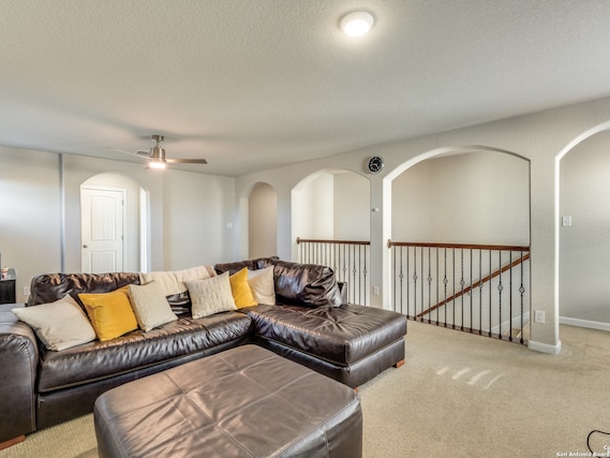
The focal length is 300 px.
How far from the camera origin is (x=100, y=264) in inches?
234

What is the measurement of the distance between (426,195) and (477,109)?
99.1 inches

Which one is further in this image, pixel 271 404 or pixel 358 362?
pixel 358 362

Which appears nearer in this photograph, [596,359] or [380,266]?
[596,359]

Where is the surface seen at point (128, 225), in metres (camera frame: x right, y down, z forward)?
(-3.66, -0.06, 6.27)

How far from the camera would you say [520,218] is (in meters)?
4.41

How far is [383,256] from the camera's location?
4.13 metres

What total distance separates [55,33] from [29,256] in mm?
3944

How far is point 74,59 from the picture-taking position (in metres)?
2.02

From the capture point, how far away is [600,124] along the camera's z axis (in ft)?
8.85

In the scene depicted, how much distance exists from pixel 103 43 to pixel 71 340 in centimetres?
193

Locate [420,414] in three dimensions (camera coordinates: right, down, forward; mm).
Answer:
(774, 1238, 2013)

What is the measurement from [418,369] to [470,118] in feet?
8.34

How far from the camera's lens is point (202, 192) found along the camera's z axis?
6.28 metres

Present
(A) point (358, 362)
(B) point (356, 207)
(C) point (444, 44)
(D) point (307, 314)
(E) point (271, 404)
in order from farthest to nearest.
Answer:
(B) point (356, 207) > (D) point (307, 314) > (A) point (358, 362) > (C) point (444, 44) > (E) point (271, 404)

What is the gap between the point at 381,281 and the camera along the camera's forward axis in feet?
13.6

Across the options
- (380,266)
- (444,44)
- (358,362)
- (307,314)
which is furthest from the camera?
(380,266)

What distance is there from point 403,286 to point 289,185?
111 inches

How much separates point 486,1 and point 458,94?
1134 millimetres

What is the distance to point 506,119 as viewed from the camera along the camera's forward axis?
3.16 meters

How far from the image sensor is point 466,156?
15.9 feet

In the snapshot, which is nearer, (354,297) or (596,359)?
(596,359)

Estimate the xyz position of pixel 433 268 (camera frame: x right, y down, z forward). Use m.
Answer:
(2.29, 0.71, 5.37)
